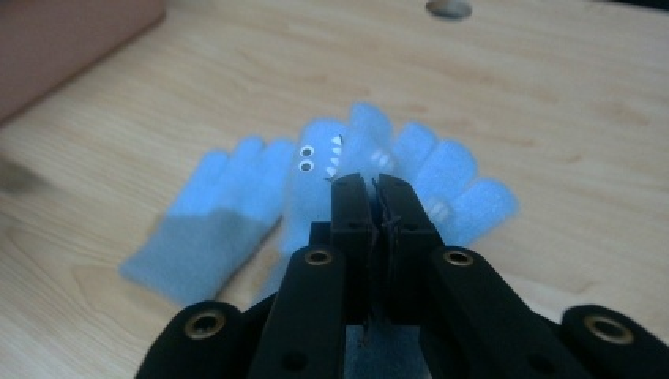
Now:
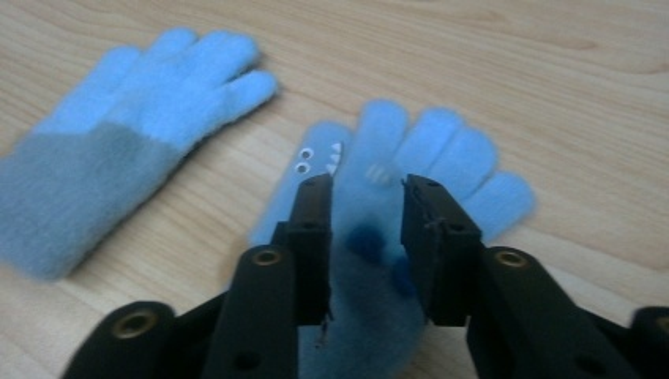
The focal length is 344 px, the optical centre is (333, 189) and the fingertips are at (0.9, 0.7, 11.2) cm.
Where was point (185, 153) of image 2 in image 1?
[271, 227]
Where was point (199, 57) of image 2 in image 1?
[270, 159]
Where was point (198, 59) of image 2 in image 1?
[269, 160]
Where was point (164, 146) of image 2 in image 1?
[258, 222]
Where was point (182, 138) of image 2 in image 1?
[268, 217]
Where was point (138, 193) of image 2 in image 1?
[245, 254]
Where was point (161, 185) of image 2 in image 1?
[257, 248]
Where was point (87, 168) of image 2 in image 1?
[214, 239]
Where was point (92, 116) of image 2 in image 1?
[206, 203]
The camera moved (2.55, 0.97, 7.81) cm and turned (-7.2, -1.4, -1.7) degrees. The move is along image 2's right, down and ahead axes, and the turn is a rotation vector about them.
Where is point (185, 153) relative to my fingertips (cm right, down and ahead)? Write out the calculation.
Match in image 1: (271, 227)
Lens distortion: small
With the camera's turn undone = (271, 227) rotated by (7.2, 1.4, 1.7) degrees = (280, 182)
Disparity in x = 280 - 185 = 95 px
Pixels from centre = 280 - 333 = -53 px
Depth = (focal length * move right - pixels from centre * move ahead) / disparity = (344 * 2.55 - (-53) * 7.81) / 95 = (877.2 - (-413.93)) / 95 = 1291.13 / 95 = 13.6 cm
Right of the camera = (x - centre x) * depth / focal length = (185 - 333) * 13.6 / 344 = -5.9 cm
Down from the camera = (y - centre y) * depth / focal length = (153 - 189) * 13.6 / 344 = -1.4 cm
Offset = (right, down, depth) - fingertips = (-5.9, -1.4, 13.6) - (0.9, 0.7, 11.2) = (-6.8, -2.1, 2.4) cm
Is that point where the fingertips would close? no
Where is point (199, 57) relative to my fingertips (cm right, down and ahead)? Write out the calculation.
Match in image 1: (270, 159)
Lens distortion: small
With the camera's turn undone = (270, 159) rotated by (7.2, 1.4, 1.7) degrees = (279, 113)
Disparity in x = 279 - 199 = 80 px
Pixels from centre = 279 - 333 = -54 px
Depth = (focal length * move right - pixels from centre * move ahead) / disparity = (344 * 2.55 - (-54) * 7.81) / 80 = (877.2 - (-421.74)) / 80 = 1298.94 / 80 = 16.2 cm
Right of the camera = (x - centre x) * depth / focal length = (199 - 333) * 16.2 / 344 = -6.3 cm
Down from the camera = (y - centre y) * depth / focal length = (57 - 189) * 16.2 / 344 = -6.2 cm
Offset = (right, down, depth) - fingertips = (-6.3, -6.2, 16.2) - (0.9, 0.7, 11.2) = (-7.2, -6.9, 5.0) cm
Is that point where the fingertips would close? no
